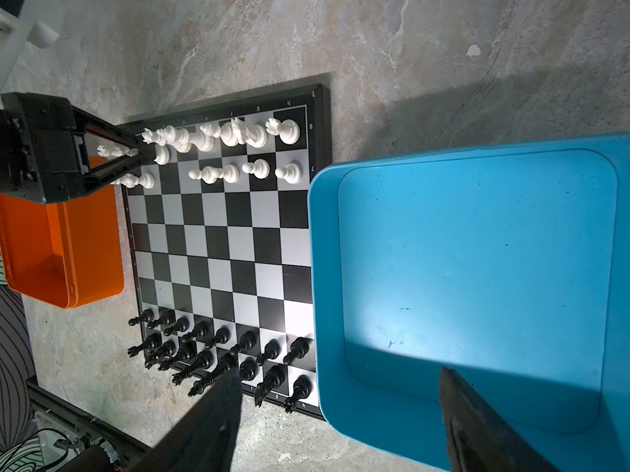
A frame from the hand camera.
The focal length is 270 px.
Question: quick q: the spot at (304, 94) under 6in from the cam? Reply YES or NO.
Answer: NO

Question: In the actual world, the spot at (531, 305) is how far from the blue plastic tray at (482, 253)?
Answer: ~1.8in

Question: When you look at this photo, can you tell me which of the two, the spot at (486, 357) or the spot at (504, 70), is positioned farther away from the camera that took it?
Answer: the spot at (486, 357)

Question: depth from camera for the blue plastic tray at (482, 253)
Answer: ~7.2in

